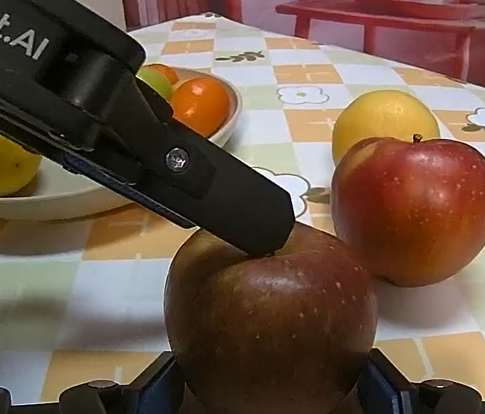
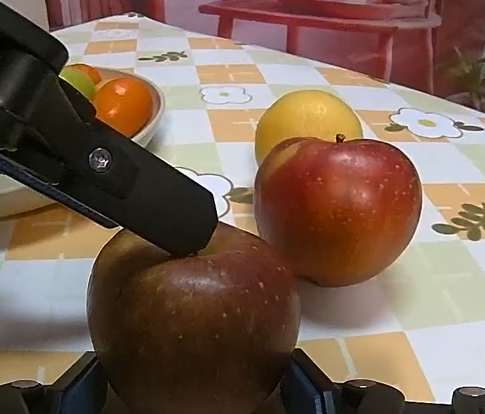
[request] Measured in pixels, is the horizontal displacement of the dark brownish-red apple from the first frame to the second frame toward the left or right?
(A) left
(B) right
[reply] (A)
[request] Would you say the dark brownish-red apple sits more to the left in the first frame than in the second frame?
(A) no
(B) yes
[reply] (A)
